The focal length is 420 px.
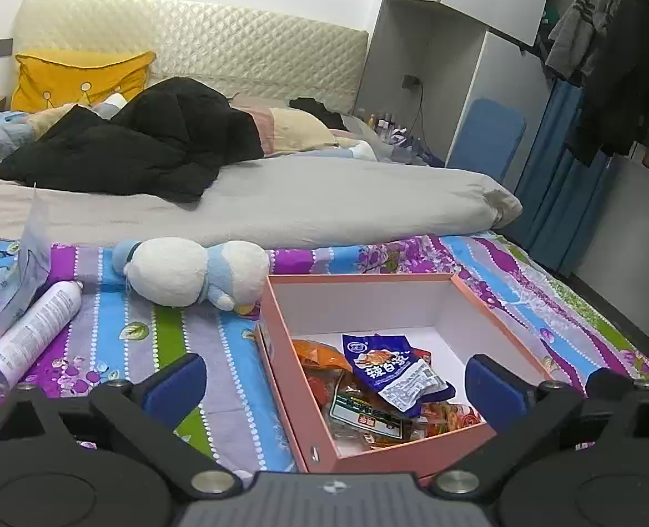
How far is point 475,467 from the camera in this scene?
62mm

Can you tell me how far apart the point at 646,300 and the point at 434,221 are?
6.088ft

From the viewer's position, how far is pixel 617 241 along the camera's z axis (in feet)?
6.878

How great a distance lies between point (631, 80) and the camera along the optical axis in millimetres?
1166

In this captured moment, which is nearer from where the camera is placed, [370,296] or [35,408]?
[35,408]

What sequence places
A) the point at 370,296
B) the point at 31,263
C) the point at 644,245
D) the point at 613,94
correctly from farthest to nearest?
the point at 644,245 → the point at 613,94 → the point at 370,296 → the point at 31,263

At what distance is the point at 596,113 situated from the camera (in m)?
1.297

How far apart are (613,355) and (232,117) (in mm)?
1104

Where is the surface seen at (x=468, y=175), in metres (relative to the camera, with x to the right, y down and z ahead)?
(0.473, -0.290, 1.293)

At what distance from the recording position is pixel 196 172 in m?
0.935

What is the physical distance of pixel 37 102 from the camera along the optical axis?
1365 millimetres

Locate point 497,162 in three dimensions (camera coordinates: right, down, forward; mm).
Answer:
(855, -503, 1895)

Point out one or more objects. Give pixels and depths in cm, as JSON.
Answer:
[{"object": "headboard", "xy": [194, 39], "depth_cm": 170.0}]

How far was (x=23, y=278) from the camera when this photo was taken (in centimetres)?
45.1

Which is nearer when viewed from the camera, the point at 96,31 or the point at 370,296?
the point at 370,296

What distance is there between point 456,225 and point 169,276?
81.9 cm

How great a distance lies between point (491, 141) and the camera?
191.6cm

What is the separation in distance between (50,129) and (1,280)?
597mm
